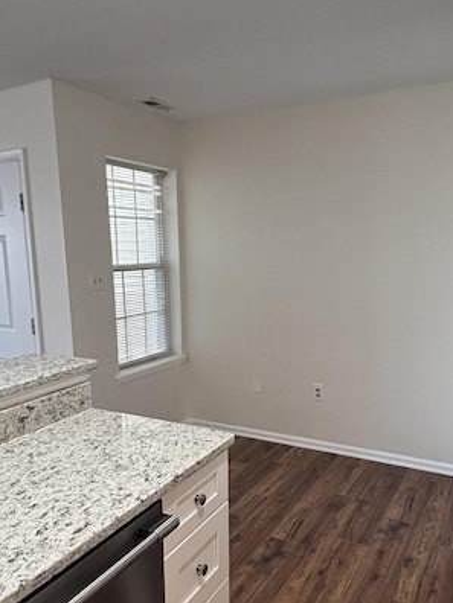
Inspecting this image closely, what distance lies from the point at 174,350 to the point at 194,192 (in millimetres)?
1324

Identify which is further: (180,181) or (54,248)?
(180,181)

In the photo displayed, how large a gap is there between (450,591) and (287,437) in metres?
1.85

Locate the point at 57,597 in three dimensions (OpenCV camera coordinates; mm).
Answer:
(-342, 603, 955)

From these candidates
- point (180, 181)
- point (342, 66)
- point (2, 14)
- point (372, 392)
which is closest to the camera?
point (2, 14)

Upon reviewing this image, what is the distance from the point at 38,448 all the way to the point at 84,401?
0.37m

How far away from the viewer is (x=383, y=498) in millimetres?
3014

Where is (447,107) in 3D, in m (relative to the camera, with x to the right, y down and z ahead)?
(1.33, -1.14, 3.23)

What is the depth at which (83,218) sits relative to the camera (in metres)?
3.19

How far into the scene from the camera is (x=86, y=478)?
1.31 meters

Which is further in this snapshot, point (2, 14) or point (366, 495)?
point (366, 495)

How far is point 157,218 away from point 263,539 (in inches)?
104

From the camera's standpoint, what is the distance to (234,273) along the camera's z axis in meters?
4.07

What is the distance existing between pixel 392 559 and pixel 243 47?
8.62ft

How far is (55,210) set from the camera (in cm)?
306

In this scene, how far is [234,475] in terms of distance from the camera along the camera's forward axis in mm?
3364

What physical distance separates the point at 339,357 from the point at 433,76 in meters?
1.84

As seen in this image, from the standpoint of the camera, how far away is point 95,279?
3.27 m

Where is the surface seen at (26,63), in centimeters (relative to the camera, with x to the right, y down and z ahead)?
(-104, -121, 276)

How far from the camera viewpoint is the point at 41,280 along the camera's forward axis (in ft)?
10.4

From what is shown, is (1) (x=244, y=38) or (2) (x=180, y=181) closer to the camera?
(1) (x=244, y=38)

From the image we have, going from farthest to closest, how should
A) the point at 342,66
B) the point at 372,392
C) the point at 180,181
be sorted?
the point at 180,181, the point at 372,392, the point at 342,66

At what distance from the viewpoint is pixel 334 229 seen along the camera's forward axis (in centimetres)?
364
